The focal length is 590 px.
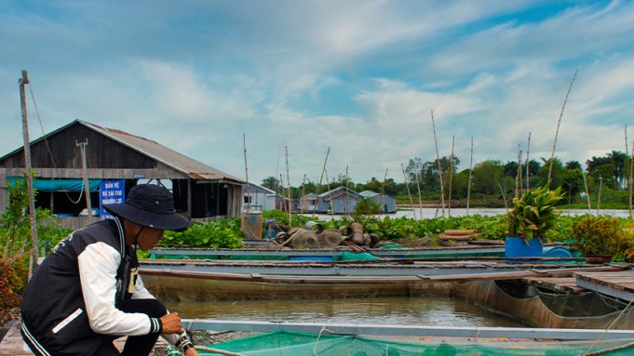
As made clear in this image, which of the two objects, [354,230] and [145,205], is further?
[354,230]

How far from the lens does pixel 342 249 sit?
42.2 ft

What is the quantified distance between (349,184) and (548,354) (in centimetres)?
2571

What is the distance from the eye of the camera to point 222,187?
81.0 feet

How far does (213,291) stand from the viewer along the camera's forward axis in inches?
354

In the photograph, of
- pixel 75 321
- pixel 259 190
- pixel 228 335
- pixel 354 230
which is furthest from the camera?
pixel 259 190

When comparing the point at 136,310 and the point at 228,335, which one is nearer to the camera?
the point at 136,310

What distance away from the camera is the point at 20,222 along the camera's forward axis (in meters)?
7.88

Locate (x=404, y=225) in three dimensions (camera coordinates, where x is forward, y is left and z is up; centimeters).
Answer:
(1653, -247, -134)

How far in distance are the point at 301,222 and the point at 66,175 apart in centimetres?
749

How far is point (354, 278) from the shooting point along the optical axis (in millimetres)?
8654

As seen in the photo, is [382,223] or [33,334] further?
[382,223]

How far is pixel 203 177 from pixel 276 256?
741cm

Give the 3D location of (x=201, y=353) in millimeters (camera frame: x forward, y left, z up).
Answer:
(3695, 711, -1089)

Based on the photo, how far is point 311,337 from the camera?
13.4 feet

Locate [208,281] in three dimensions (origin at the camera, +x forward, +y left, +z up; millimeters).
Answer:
(8860, 1605, -1534)

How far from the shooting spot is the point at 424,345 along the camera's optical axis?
12.6 feet

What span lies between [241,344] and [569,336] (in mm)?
2454

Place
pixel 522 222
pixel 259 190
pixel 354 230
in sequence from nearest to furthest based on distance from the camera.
pixel 522 222 → pixel 354 230 → pixel 259 190

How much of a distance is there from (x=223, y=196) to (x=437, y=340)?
2114cm

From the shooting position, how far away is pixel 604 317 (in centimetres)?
577

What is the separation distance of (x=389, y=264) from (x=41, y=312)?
302 inches

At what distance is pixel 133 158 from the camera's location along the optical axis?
18885 millimetres
